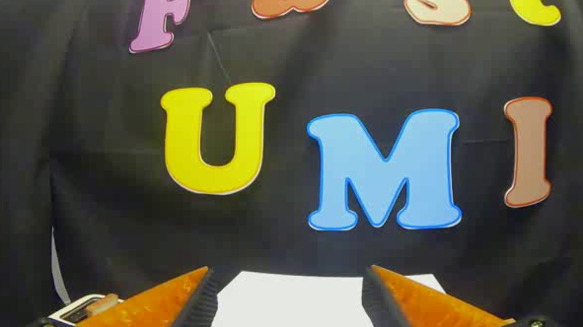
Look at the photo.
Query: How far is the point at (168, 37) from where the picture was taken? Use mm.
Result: 814 millimetres
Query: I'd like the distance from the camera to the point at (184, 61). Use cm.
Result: 79.4 centimetres
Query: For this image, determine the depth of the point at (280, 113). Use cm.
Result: 72.3 centimetres
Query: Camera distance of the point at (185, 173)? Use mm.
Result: 756 millimetres
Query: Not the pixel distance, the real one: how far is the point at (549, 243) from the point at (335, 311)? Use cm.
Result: 60.7 centimetres
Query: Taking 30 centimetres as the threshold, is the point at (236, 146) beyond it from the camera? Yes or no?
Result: yes
